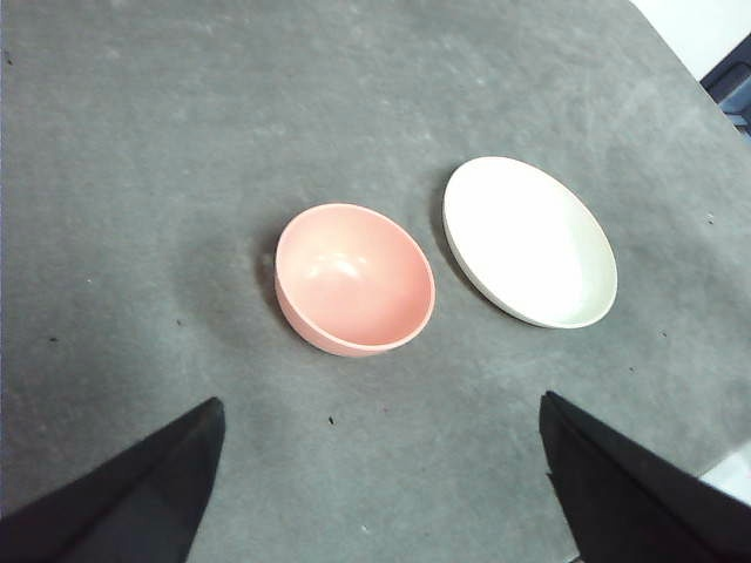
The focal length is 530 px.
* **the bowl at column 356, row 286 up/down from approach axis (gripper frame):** 8.4 cm down
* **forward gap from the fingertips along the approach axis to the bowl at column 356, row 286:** 29.8 cm
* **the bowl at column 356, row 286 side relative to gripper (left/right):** left
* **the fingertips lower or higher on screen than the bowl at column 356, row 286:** lower
